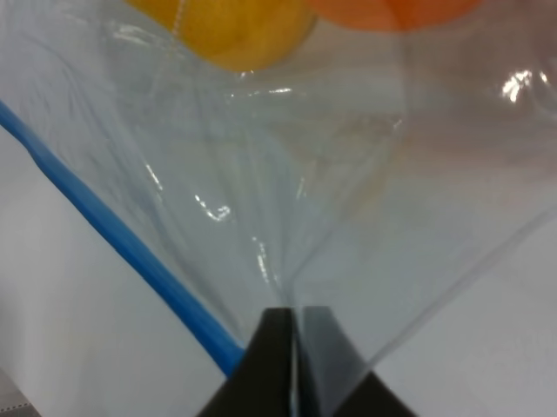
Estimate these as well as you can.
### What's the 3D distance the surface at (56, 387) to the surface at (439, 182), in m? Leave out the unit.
0.312

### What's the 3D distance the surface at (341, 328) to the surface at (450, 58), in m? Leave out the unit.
0.110

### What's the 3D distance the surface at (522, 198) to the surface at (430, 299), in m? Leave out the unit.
0.047

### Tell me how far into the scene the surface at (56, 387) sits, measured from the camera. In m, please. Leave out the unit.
0.372

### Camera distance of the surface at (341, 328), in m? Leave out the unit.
0.212

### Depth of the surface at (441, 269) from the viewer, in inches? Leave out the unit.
7.4

